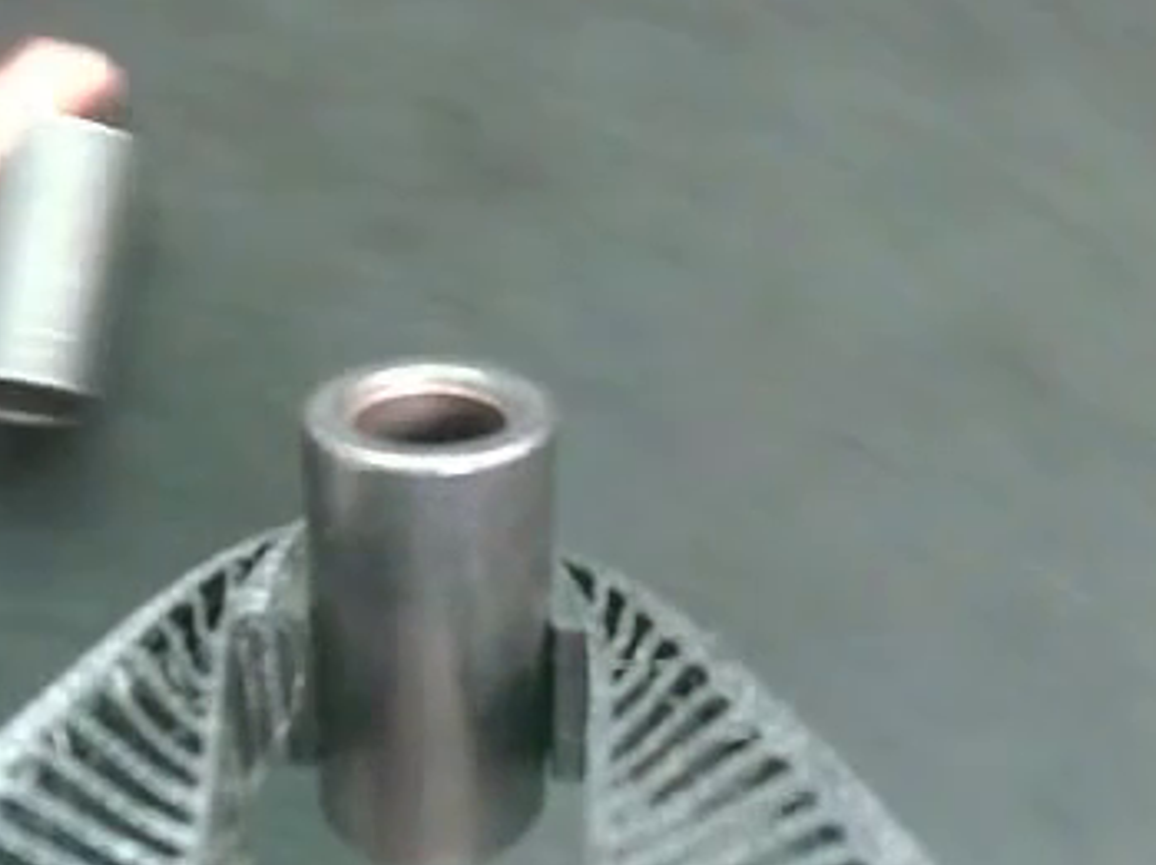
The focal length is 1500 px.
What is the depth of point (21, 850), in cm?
8.9
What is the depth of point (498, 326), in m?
0.20
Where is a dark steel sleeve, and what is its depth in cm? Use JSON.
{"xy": [428, 485], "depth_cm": 10.4}
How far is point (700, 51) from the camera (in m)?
0.21
